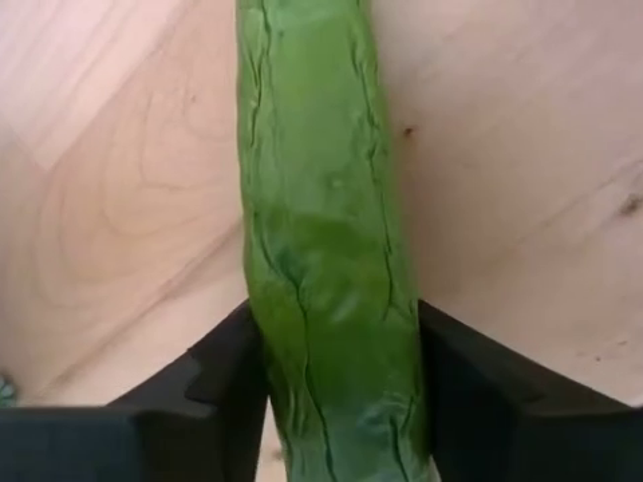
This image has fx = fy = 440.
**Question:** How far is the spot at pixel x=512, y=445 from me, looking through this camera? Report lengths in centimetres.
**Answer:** 6.1 centimetres

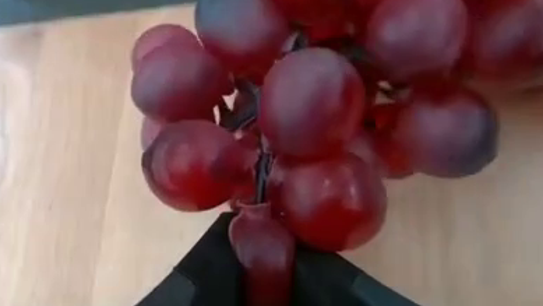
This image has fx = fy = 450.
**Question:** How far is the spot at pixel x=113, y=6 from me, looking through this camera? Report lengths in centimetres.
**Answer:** 18.2 centimetres

